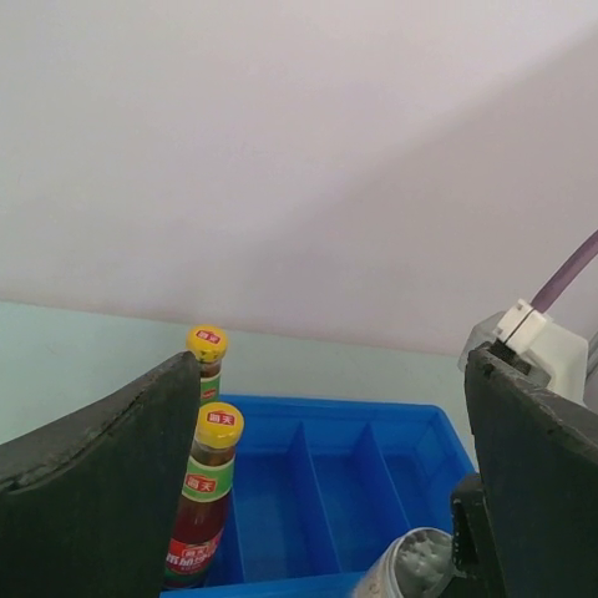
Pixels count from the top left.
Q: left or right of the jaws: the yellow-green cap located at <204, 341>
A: left
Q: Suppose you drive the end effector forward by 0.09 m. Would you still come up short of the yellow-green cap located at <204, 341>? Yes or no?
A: yes
